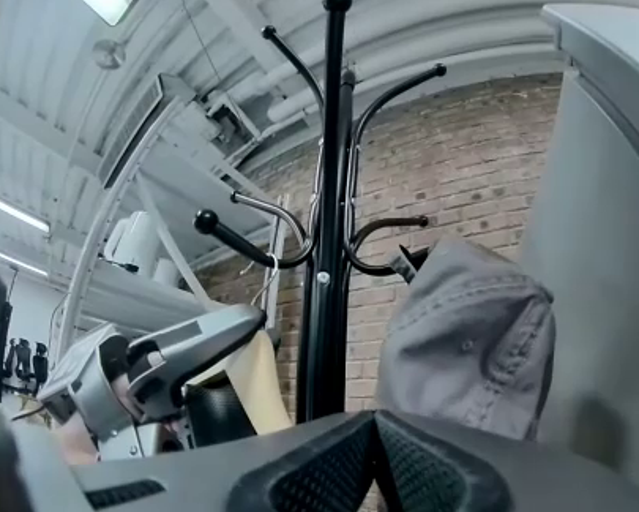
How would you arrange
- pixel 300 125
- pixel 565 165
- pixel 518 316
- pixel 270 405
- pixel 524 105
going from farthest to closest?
pixel 300 125
pixel 524 105
pixel 565 165
pixel 270 405
pixel 518 316

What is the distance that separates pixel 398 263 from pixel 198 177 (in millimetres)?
881

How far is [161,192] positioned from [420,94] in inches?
50.84

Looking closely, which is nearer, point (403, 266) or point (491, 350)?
point (491, 350)

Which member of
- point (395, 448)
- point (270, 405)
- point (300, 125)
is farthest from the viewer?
point (300, 125)

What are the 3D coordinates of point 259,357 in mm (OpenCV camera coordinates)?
(-45, 71, 161)

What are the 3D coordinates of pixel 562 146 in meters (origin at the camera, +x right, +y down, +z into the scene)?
(0.263, -0.142, 0.179)

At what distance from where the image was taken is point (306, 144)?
143.8cm

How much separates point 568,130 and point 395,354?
11.57 inches

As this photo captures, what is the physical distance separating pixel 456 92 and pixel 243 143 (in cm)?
141.4

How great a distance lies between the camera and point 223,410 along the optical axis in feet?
0.52

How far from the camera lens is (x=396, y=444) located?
0.241 feet

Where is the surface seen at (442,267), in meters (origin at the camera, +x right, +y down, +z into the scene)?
(0.079, 0.006, 0.141)

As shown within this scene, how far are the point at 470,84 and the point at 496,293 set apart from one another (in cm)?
138.4

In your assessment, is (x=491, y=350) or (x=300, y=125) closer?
(x=491, y=350)

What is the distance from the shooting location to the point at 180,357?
0.475ft

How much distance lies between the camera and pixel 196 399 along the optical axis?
0.17 m

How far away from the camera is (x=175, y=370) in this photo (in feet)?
0.47

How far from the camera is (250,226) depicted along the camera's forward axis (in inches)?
44.58

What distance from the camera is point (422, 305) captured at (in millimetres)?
136

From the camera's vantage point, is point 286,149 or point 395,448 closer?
point 395,448

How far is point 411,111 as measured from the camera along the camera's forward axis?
107.5 centimetres

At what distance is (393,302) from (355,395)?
12.55 inches
